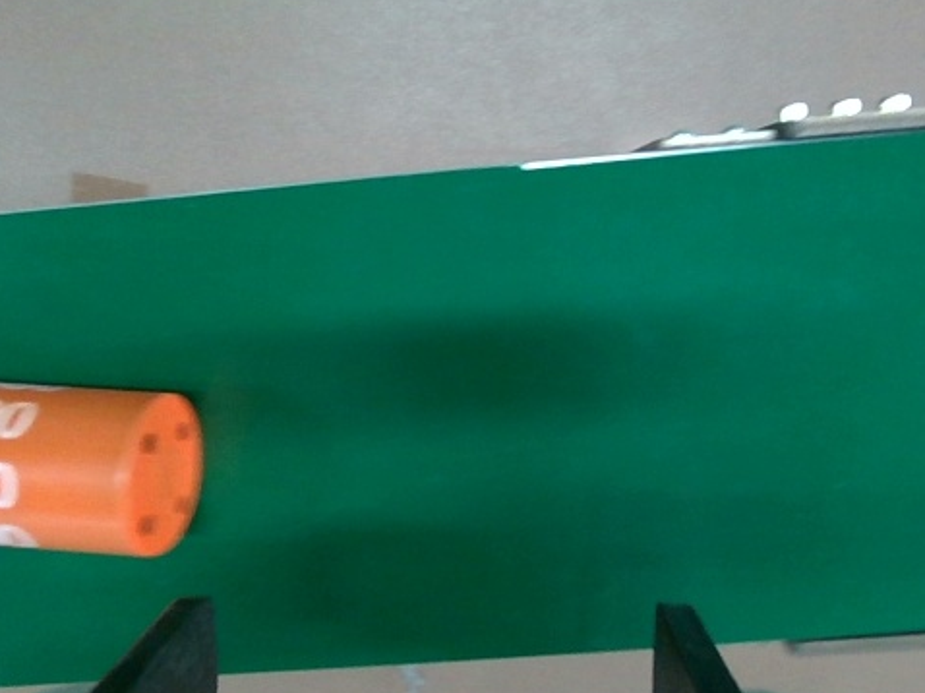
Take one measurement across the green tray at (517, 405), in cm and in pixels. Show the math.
Real span ≈ 14.6 cm
Edges: (449, 173), (478, 656)
Span in pixels = √((478 − 449)² + (656 − 173)²) = 484 px
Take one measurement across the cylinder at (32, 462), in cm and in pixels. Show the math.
Real span ≈ 4.2 cm
Edges: (27, 545), (37, 386)
Span in pixels = √((37 − 27)² + (545 − 386)²) = 159 px
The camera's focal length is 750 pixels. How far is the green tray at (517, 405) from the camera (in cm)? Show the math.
Distance from the camera = focal length × real span ÷ span in pixels = 750 × 14.6 ÷ 484 = 22.6 cm
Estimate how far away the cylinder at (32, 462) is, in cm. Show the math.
Distance from the camera = focal length × real span ÷ span in pixels = 750 × 4.2 ÷ 159 = 19.8 cm
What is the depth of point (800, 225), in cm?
20.6
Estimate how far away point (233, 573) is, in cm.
22.9
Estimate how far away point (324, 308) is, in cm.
21.4
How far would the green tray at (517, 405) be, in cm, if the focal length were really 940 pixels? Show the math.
Distance from the camera = focal length × real span ÷ span in pixels = 940 × 14.6 ÷ 484 = 28.4 cm
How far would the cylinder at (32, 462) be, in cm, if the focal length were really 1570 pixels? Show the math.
Distance from the camera = focal length × real span ÷ span in pixels = 1570 × 4.2 ÷ 159 = 41.5 cm
